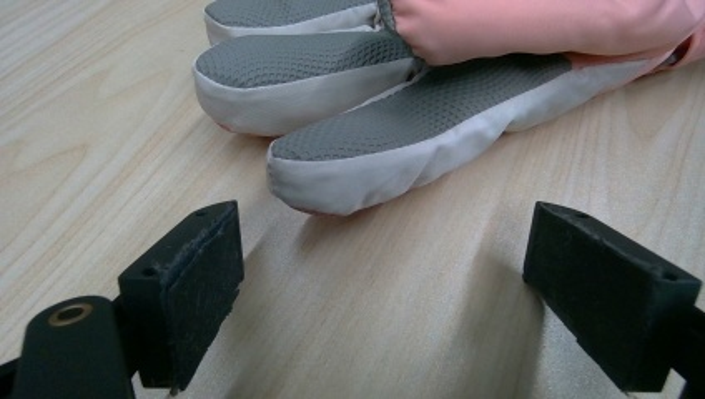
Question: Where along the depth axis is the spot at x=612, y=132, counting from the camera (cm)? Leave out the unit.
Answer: 12.7

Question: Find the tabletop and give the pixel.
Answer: x=102, y=125

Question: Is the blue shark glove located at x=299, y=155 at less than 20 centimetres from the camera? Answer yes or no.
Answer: Not in view

